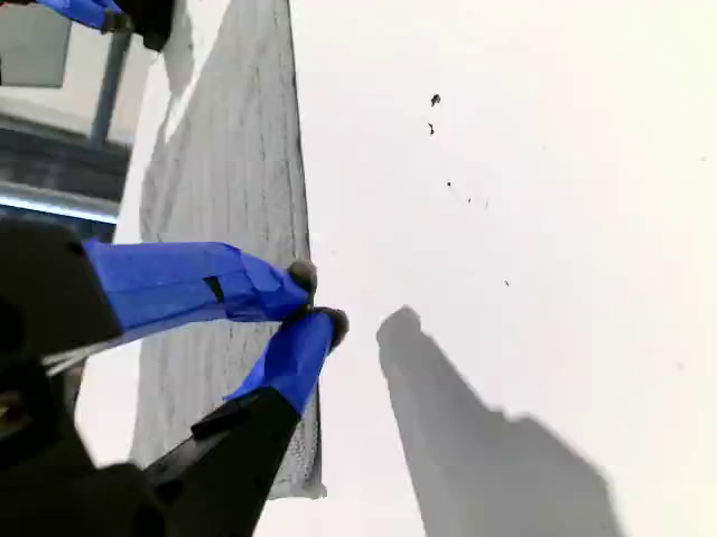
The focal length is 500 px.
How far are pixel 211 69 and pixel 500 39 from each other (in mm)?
289

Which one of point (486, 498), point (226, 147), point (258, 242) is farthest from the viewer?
point (226, 147)

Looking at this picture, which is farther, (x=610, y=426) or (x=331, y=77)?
(x=331, y=77)

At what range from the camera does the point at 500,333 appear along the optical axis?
0.380ft

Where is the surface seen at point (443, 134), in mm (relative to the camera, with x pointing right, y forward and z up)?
(22, 141, 37)

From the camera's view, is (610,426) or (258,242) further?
(258,242)

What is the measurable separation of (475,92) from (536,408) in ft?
0.263

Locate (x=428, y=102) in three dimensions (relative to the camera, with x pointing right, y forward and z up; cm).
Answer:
(1.9, 14.8, 4.8)

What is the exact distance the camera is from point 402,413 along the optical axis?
13.9cm

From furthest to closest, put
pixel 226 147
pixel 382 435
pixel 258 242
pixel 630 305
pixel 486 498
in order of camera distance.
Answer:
pixel 226 147 → pixel 258 242 → pixel 382 435 → pixel 486 498 → pixel 630 305

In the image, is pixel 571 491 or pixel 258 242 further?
pixel 258 242

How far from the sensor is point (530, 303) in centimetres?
11.0

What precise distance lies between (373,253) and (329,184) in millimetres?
43

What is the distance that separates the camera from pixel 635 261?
9.3 centimetres

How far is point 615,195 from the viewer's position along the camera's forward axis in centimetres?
9.8

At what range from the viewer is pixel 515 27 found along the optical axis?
124 mm

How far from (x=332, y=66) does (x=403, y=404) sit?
0.444ft

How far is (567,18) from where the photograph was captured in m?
0.112

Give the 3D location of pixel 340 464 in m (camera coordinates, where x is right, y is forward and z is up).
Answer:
(-0.007, 0.160, -0.062)

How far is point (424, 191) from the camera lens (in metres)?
0.145

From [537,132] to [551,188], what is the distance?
0.015m

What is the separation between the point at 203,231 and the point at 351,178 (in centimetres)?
17.2

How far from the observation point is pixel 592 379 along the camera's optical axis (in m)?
0.097
